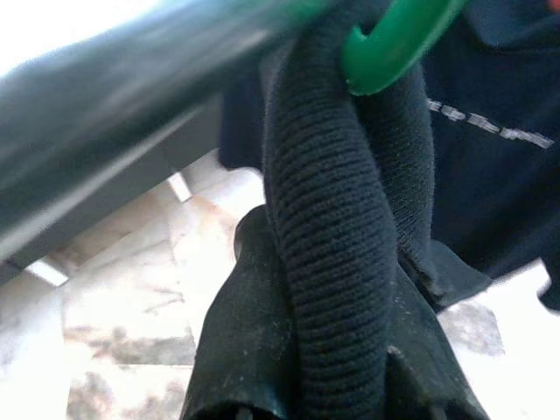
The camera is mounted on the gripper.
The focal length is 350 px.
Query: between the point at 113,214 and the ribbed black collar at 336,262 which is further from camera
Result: the point at 113,214
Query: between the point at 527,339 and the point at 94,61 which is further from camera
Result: the point at 527,339
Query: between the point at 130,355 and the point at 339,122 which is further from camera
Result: the point at 130,355
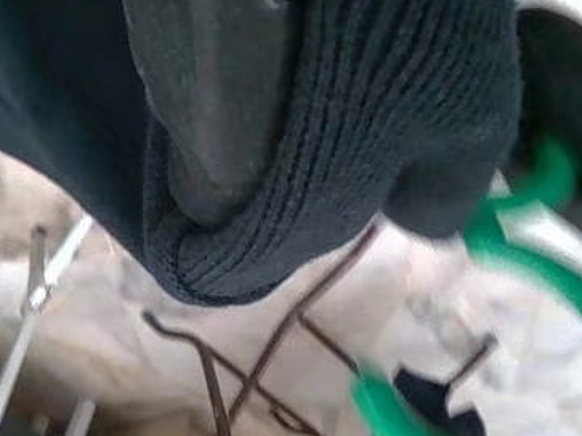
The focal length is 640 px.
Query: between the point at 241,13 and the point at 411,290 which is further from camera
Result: the point at 411,290
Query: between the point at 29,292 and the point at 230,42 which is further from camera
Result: the point at 29,292
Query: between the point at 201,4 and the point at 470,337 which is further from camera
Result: the point at 470,337
